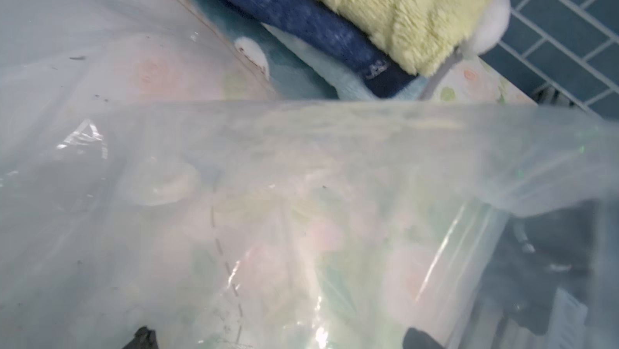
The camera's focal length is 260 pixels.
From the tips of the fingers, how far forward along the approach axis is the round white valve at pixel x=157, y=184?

15 cm.

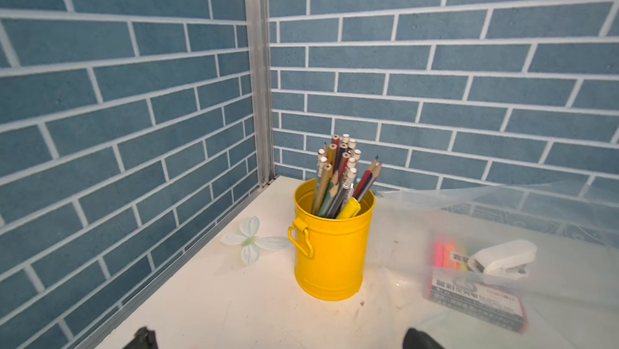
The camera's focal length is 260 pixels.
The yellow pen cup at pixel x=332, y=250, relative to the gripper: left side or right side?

Right for the yellow pen cup at pixel x=332, y=250.

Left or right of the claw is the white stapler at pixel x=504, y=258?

Right, no doubt.

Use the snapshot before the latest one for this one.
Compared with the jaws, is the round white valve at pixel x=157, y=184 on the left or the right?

Confirmed: left.

